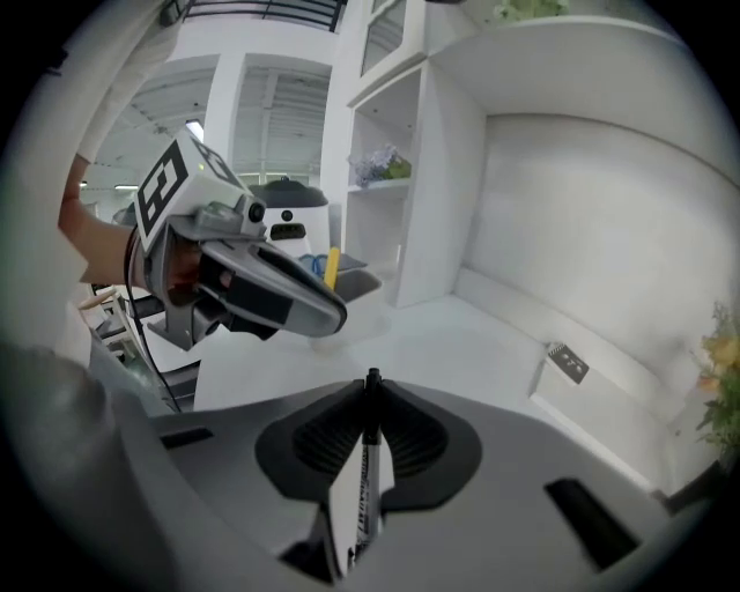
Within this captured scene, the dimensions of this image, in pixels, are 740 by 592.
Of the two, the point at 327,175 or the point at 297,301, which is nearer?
the point at 297,301

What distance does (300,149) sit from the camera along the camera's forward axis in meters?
3.425

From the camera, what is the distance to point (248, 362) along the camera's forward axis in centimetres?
21.3

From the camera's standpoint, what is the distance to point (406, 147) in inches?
18.83

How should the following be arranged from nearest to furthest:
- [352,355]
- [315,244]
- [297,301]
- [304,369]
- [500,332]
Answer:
[297,301], [304,369], [352,355], [500,332], [315,244]

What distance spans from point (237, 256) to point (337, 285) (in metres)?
0.221

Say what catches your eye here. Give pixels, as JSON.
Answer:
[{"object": "black marker pen", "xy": [365, 470]}]

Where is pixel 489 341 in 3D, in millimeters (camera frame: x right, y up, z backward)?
(229, -89, -303)

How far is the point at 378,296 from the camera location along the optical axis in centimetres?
26.5

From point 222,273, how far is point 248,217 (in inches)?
2.30

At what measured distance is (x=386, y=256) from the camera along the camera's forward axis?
0.643m

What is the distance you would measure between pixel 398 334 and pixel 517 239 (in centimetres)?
35.7

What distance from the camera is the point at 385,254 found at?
0.636 meters

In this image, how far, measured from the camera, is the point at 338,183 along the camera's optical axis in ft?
3.469

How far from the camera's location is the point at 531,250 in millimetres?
310

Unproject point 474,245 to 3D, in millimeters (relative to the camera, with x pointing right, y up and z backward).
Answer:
(275, 138, -427)

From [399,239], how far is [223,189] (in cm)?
60.3

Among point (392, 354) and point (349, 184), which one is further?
point (349, 184)
